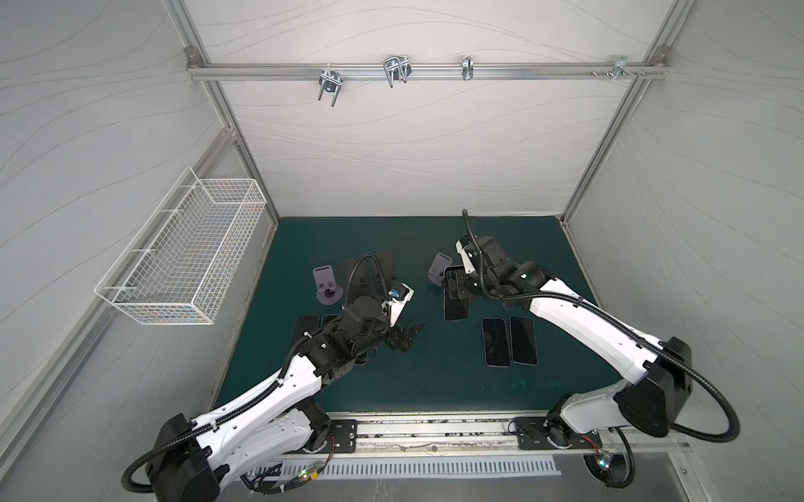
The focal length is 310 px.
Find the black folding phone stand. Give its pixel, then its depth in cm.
(354, 268), 96.0 cm
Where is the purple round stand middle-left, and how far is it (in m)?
(328, 290), 0.975 m
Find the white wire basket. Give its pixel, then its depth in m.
(183, 265), 0.698 m
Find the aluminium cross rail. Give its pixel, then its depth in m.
(642, 70), 0.807 m
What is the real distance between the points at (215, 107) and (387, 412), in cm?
98.1
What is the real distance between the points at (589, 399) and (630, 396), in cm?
15.4
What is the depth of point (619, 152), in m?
0.976
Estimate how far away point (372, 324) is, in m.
0.586
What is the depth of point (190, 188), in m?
0.751
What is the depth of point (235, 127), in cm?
94.2
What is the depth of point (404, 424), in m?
0.779
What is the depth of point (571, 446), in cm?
73.1
